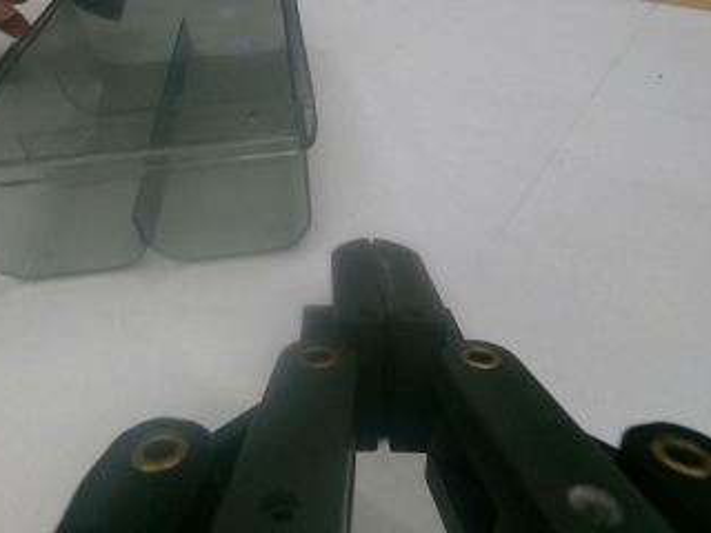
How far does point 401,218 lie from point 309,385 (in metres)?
0.14

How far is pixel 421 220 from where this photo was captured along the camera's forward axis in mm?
195

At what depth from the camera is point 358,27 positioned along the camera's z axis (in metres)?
0.33

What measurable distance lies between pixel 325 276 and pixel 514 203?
0.09 meters

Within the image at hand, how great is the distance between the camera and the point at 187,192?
159 millimetres

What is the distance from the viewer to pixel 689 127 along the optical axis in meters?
0.24

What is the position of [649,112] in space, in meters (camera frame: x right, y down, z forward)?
(0.150, -0.079, 0.252)

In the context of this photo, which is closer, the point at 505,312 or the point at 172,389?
the point at 172,389

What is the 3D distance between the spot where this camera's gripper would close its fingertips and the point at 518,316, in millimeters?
71

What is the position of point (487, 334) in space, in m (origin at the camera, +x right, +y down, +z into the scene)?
(0.042, 0.022, 0.157)

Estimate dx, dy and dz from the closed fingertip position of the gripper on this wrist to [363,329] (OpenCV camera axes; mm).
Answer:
(-2, 4, -33)

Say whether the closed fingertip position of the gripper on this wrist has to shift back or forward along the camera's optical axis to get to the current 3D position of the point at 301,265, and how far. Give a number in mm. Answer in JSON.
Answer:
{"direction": "forward", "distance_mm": 65}

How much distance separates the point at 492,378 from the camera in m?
0.07

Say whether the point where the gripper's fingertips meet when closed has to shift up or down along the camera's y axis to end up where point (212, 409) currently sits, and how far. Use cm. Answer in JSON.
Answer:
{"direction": "down", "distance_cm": 3.5}

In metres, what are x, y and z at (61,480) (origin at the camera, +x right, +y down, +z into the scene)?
(-0.079, 0.057, 0.124)

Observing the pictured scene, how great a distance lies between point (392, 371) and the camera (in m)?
0.08

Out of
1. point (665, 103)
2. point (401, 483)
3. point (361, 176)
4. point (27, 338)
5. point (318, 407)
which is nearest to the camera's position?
point (318, 407)

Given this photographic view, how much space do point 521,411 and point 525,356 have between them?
0.316ft

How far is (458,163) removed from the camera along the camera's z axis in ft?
0.73

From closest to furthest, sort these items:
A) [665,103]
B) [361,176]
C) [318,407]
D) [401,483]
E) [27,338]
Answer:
[318,407] → [401,483] → [27,338] → [361,176] → [665,103]

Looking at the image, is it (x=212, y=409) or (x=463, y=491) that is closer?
(x=463, y=491)

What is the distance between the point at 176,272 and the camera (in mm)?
175

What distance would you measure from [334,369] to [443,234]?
5.06 inches

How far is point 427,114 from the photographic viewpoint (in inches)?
9.91

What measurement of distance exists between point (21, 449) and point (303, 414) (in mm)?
116

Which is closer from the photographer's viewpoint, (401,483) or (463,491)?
(463,491)
